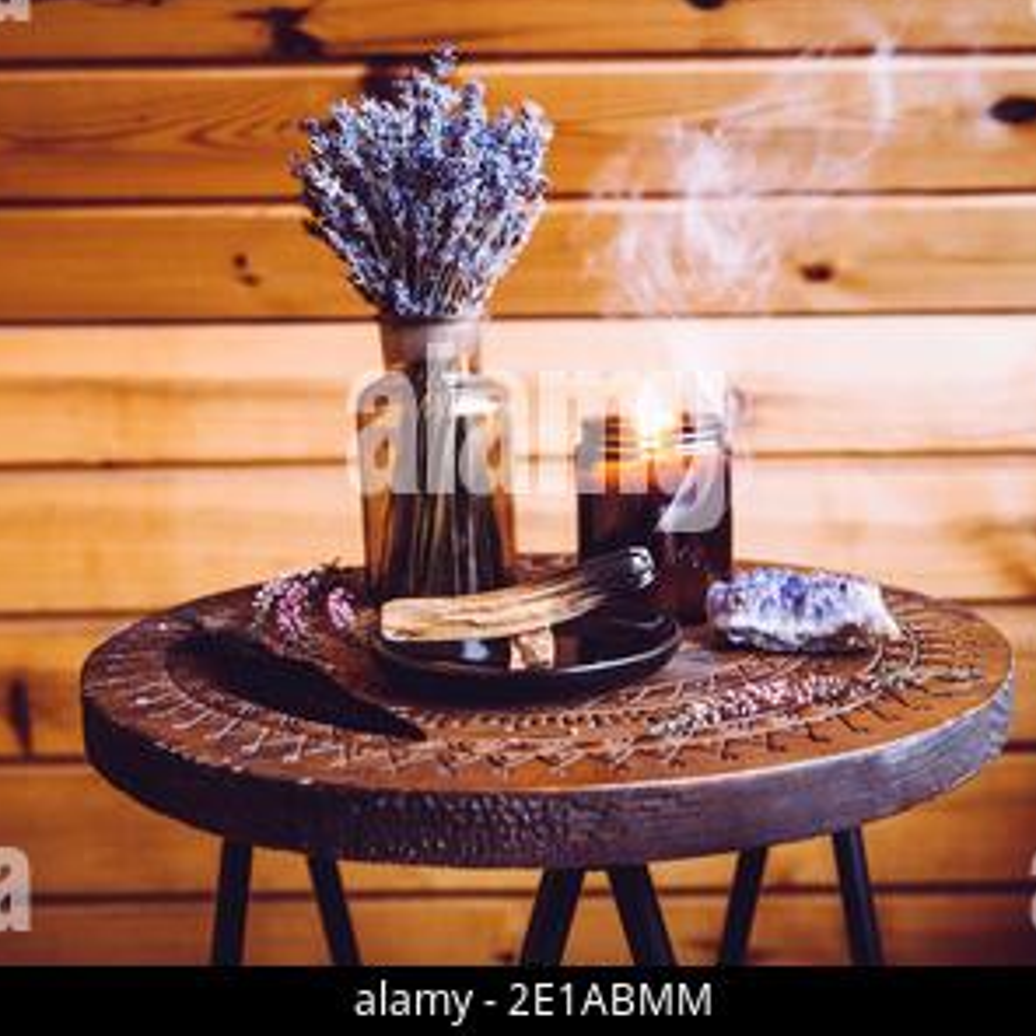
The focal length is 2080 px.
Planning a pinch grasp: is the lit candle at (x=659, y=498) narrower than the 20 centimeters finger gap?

yes

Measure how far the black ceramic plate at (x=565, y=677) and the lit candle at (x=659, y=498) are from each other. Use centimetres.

14.7

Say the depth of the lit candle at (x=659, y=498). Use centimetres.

101.8

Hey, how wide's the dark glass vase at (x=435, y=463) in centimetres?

7.4

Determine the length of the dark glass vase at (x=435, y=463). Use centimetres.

13.0

